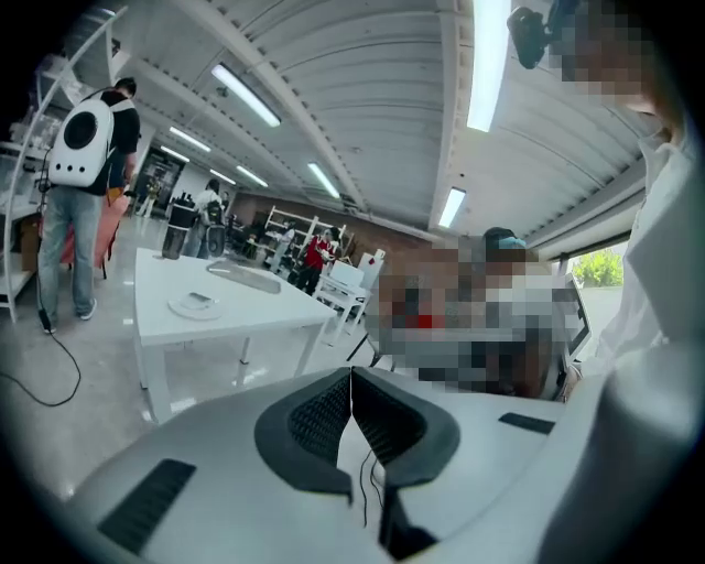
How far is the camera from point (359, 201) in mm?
4111

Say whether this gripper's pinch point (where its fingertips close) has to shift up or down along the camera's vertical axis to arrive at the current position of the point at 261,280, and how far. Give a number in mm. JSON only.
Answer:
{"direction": "up", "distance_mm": 69}

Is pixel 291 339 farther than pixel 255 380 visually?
Yes

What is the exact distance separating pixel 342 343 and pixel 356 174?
3.25 meters

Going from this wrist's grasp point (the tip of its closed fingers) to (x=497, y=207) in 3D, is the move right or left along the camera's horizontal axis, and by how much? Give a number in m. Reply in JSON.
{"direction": "right", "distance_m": 2.355}

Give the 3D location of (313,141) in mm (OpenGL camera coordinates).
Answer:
(-601, 2307, -2194)

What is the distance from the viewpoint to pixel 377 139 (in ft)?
6.42

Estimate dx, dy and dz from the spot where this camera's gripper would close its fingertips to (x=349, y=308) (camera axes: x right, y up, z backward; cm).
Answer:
(-1.7, -26.8, -195.6)

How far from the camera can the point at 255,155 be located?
3495 mm

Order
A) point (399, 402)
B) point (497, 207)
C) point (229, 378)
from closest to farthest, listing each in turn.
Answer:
point (399, 402)
point (229, 378)
point (497, 207)

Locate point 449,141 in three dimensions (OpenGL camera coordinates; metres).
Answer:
(1.030, 1.472, -1.260)

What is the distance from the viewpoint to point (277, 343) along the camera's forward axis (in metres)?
1.64

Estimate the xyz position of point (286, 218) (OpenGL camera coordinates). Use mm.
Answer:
(-2044, 2089, -4989)

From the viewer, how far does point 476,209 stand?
2.40 m

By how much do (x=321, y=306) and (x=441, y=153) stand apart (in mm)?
2102

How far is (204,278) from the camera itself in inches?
20.62

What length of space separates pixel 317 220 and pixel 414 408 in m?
4.97

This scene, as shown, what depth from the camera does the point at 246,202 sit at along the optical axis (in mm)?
5720

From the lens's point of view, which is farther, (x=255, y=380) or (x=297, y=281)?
(x=297, y=281)

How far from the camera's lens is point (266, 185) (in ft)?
15.94

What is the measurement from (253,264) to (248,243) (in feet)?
1.96

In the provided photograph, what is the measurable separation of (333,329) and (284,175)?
4409 millimetres

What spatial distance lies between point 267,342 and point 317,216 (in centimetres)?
418.4

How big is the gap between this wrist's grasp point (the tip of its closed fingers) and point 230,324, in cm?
41.0

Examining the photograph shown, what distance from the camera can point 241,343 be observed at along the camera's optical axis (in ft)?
4.42

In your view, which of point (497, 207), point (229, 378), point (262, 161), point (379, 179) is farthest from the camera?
point (262, 161)

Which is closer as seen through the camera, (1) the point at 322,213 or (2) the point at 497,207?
(2) the point at 497,207
